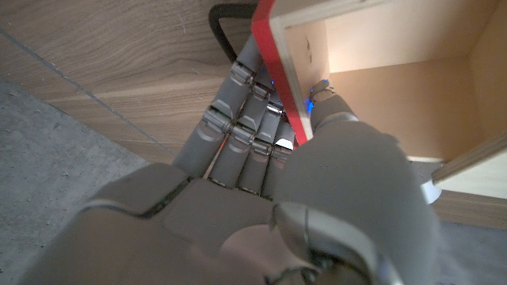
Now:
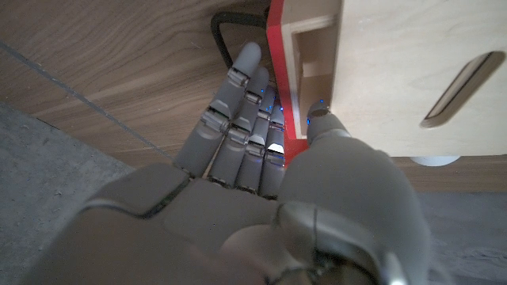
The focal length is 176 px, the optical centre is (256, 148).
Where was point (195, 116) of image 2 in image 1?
[194, 124]
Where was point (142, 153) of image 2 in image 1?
[145, 144]
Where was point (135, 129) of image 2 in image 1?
[139, 125]
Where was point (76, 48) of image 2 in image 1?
[87, 57]
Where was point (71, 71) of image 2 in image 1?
[82, 73]
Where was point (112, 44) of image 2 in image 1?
[119, 59]
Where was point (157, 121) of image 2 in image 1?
[159, 122]
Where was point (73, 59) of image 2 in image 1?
[83, 65]
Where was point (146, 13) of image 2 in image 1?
[151, 41]
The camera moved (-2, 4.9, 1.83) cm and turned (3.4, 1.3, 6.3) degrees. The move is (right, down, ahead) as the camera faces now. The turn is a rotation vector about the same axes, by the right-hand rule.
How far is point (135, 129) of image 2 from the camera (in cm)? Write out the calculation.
Match in image 1: (139, 125)
Lens distortion: small
With the camera's turn undone = (139, 125) rotated by (-3.4, -1.3, -6.3) degrees = (132, 149)
Shift in y = 149 - 129 = 20 px
Pixels from centre = 149 - 148 = 1 px
Depth = (focal length · move down - pixels from centre · move ahead) / shift = (176 · 4.9 - 1 · 1.83) / 20 = (862.4 - 1.83) / 20 = 860.57 / 20 = 43.0 cm
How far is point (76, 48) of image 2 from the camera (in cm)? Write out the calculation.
Match in image 1: (87, 57)
Lens distortion: small, but non-square pixels can throw off triangulation
Depth by eye ≈ 25.4 cm
